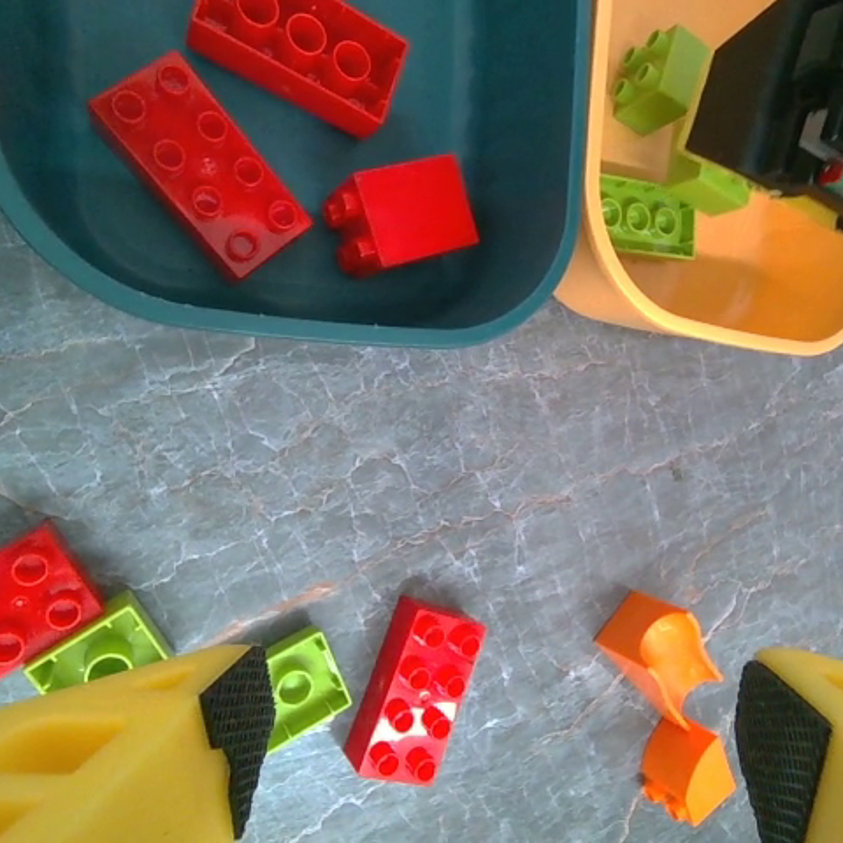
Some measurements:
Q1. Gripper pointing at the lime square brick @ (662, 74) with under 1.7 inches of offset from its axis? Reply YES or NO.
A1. NO.

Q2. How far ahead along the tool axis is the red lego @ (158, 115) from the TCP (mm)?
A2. 154 millimeters.

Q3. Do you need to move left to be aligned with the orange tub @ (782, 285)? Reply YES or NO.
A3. NO.

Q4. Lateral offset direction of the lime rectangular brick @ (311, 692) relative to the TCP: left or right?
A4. Left.

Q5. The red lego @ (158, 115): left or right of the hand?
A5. Left.

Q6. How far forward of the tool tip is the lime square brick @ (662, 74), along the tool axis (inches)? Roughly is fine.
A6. 10 inches.

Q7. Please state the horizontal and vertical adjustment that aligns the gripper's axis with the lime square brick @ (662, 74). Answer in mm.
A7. Right: 64 millimeters, up: 78 millimeters.

